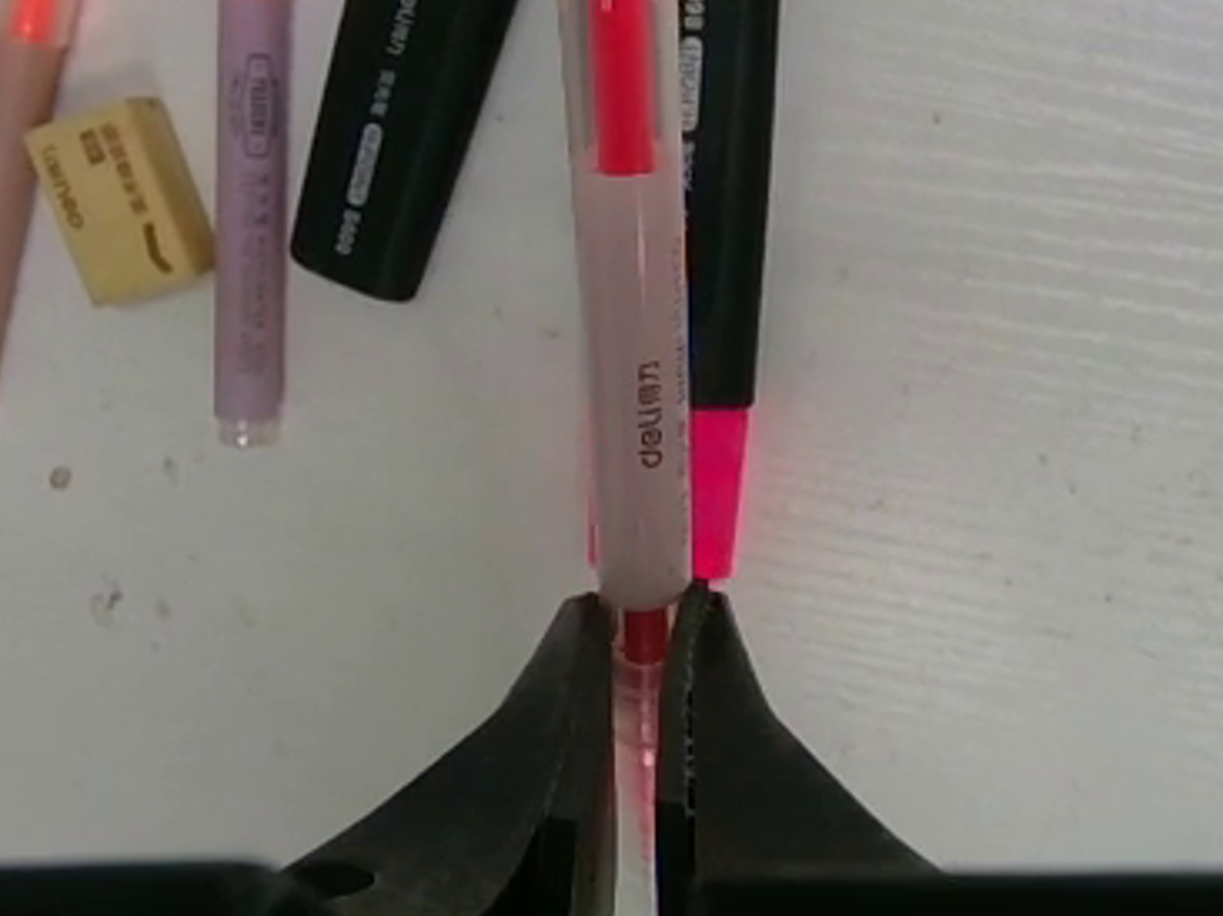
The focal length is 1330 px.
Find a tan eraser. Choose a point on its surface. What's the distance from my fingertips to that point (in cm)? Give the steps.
Where the fingertips would meet: at (655, 625), depth ≈ 14.9 cm
Tan eraser: at (111, 168), depth ≈ 22.6 cm
Forward = object depth - fingertip depth = 22.6 - 14.9 = 7.7 cm
Right of the fingertips ≈ -9.6 cm
Down from the fingertips ≈ -6.8 cm
Total distance = sqrt(forward^2 + right^2 + down^2) = sqrt(7.7^2 + (-9.6)^2 + (-6.8)^2) = 14.1 cm
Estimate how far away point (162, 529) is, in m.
0.261
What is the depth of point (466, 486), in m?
0.247
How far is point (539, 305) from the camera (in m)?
0.234
